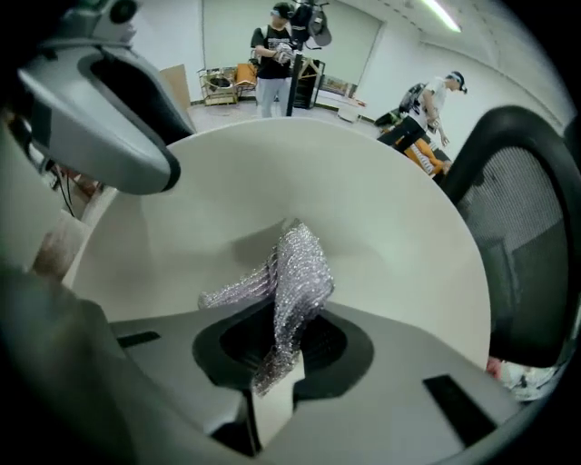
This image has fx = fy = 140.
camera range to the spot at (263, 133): 8.7 centimeters
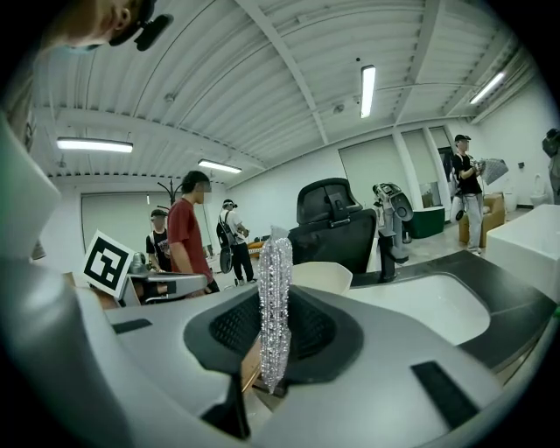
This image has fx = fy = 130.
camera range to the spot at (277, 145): 305.3 centimeters
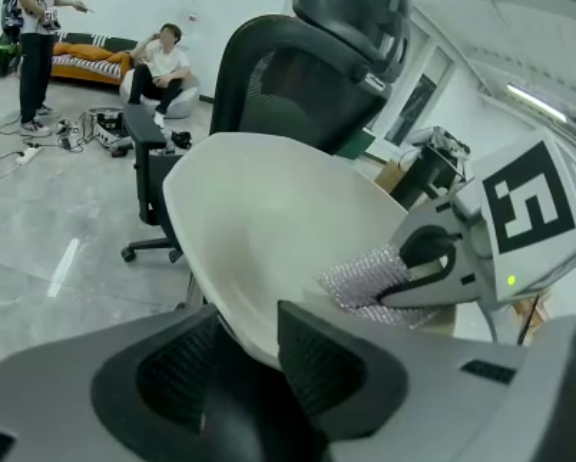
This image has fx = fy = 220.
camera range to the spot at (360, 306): 21.4 centimeters
